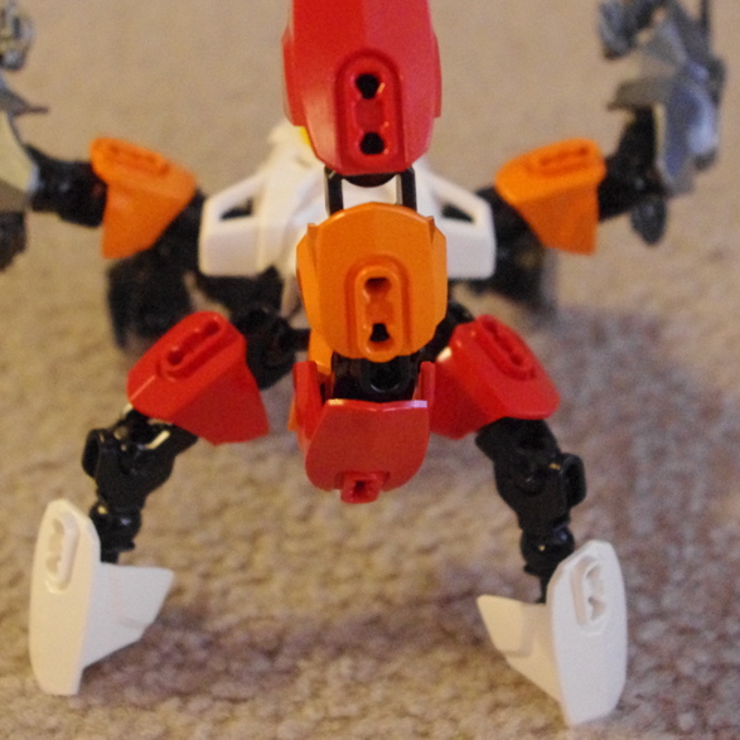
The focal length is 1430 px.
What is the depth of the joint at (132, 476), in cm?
27.2
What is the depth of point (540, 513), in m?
0.260
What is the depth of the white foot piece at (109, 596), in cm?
28.2
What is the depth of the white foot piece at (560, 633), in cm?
27.5
